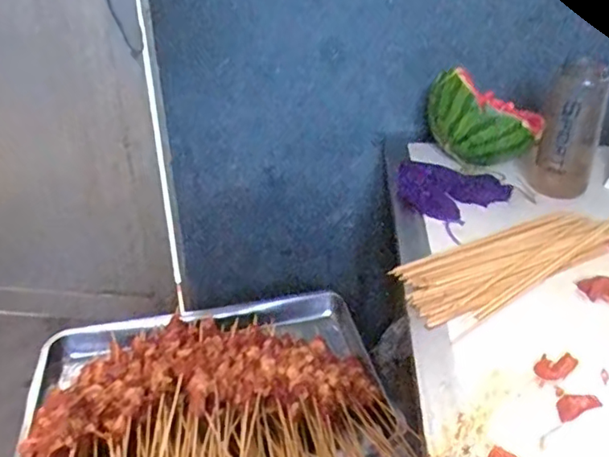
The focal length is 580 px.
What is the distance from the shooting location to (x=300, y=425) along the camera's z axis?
700 millimetres

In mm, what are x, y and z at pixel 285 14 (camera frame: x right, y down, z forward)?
(-32, -358, 978)

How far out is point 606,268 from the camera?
0.669m

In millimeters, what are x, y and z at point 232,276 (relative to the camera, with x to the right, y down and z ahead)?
(-147, 97, 1184)

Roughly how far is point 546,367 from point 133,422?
0.448 meters

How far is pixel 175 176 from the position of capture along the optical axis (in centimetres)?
115.6

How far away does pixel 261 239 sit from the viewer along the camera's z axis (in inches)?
45.76

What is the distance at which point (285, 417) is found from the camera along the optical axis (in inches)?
27.69

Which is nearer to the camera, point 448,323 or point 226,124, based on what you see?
point 448,323

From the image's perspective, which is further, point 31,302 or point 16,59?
point 31,302

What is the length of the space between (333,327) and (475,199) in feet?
0.967

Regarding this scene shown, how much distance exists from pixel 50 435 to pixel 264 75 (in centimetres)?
65.9

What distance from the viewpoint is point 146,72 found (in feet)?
3.607

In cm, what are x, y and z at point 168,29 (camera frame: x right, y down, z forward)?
(-24.0, -35.1, 102.8)

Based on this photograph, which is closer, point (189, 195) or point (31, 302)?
point (189, 195)

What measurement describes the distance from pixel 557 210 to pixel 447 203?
14.0 centimetres

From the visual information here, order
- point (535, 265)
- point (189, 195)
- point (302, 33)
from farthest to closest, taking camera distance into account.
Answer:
point (189, 195) > point (302, 33) > point (535, 265)

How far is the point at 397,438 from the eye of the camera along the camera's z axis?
2.324 feet

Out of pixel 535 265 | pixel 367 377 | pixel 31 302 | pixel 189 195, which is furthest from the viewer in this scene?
pixel 31 302

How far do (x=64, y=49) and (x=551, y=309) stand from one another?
1033 millimetres

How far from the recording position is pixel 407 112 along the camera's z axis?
1024 millimetres

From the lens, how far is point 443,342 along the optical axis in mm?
569

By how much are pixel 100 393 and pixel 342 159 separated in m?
0.598
